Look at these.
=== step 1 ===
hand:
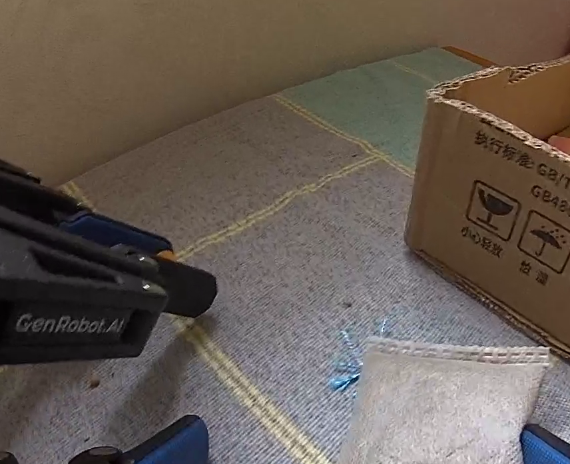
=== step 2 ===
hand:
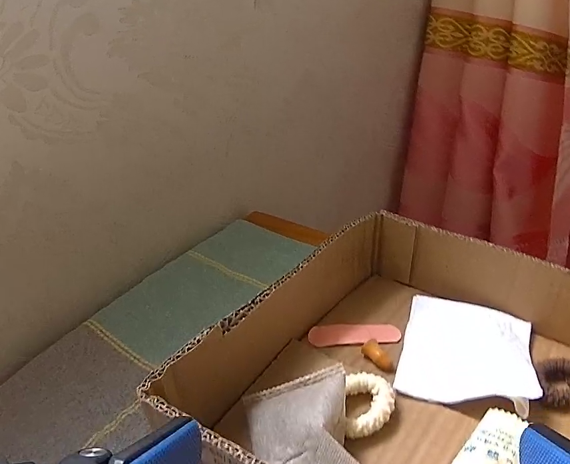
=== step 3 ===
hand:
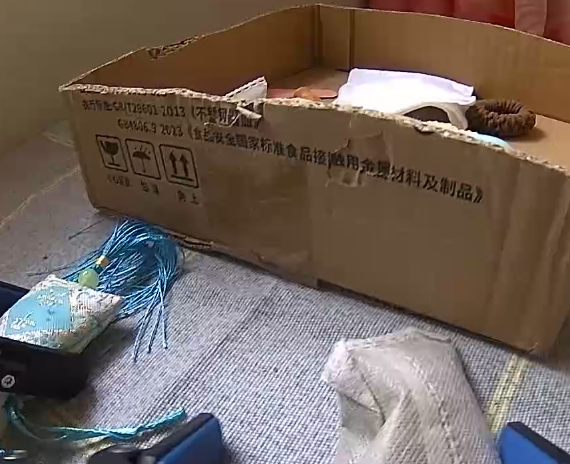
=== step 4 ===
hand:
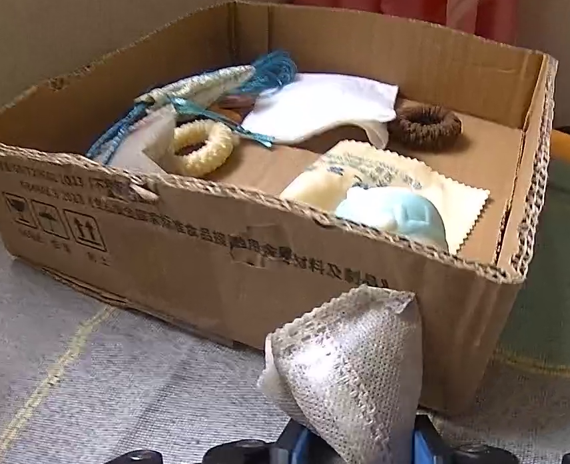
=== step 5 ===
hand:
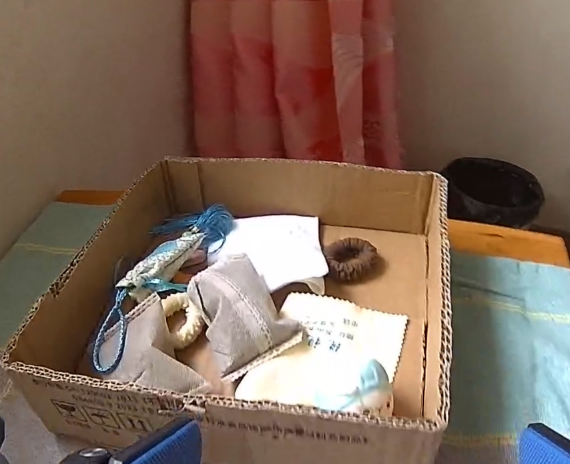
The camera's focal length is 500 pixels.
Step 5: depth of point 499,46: 103.1 cm
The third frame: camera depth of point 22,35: 37.0 cm
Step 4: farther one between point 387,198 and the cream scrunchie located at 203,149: the cream scrunchie located at 203,149
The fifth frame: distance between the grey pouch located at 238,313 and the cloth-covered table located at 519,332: 21.3 cm
